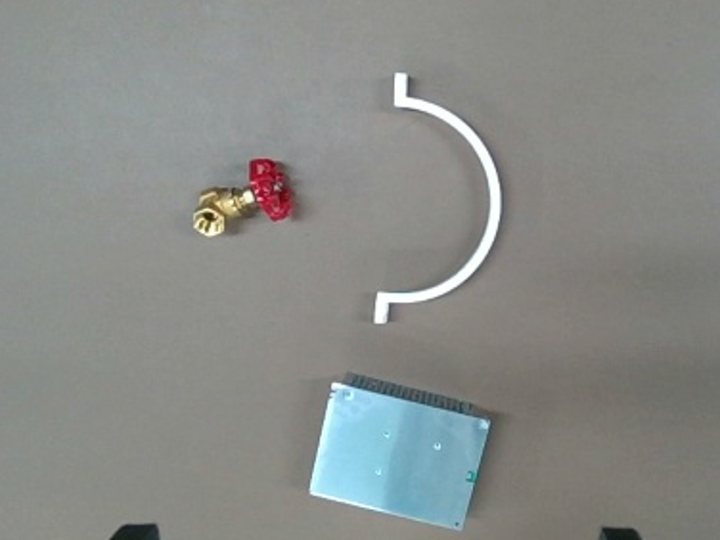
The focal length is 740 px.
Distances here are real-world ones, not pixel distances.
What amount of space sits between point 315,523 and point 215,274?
0.234 m

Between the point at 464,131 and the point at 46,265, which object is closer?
the point at 464,131

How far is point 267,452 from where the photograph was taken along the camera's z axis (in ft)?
2.131

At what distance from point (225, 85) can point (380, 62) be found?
0.418ft

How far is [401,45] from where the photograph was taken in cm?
59.3

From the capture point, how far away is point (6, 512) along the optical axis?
0.688 metres

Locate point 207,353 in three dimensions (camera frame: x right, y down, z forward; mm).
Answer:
(-128, 71, 646)

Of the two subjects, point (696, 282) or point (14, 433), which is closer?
point (696, 282)

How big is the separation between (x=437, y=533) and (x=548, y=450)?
0.399ft

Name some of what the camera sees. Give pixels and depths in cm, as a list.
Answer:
- grey metal box (403, 454): 59.5 cm
- white curved bracket (495, 196): 58.0 cm
- red-handled brass valve (246, 200): 59.8 cm

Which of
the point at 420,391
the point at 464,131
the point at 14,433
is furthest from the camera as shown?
the point at 14,433

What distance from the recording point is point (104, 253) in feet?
2.123

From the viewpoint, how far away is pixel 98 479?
26.50 inches

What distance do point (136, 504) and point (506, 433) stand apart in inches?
13.11

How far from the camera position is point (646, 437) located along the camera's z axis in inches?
23.76

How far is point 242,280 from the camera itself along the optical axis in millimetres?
634

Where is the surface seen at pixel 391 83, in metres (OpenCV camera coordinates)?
(0.026, -0.149, 0.598)

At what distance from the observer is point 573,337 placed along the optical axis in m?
0.602
